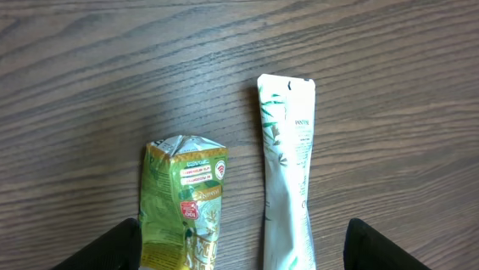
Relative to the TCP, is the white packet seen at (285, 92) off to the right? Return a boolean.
true

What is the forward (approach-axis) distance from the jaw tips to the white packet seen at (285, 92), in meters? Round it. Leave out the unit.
0.15

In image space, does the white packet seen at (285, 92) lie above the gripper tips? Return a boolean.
true

